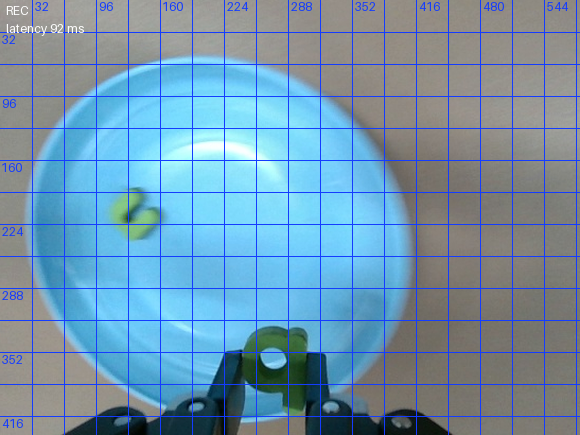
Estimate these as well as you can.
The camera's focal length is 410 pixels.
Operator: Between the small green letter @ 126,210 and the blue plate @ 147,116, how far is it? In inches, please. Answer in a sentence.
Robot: Between the blue plate @ 147,116 and the small green letter @ 126,210, the distance is 2.1 inches.
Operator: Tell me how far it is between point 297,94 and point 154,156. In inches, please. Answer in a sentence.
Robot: The distance of point 297,94 from point 154,156 is about 3.4 inches.
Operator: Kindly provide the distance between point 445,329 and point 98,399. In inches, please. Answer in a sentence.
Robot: The vector from point 445,329 to point 98,399 has a length of 9.3 inches.
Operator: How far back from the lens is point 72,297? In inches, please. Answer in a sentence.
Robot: The distance from the camera to point 72,297 is 9.4 inches.
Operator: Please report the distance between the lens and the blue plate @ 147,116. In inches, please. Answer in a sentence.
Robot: The range from the camera to the blue plate @ 147,116 is 8.5 inches.
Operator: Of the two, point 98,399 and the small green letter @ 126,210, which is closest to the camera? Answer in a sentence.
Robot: Depth-wise, of point 98,399 and the small green letter @ 126,210, the nearer is the small green letter @ 126,210.
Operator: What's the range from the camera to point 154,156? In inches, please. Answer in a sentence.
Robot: Point 154,156 appears at a camera distance of 8.9 inches.
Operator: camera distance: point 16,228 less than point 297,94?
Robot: No.
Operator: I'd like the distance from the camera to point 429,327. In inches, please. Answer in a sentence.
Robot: The image puts point 429,327 at a depth of 9.3 inches.
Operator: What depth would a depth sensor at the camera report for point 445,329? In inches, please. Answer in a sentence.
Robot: Point 445,329 appears at a camera distance of 9.3 inches.
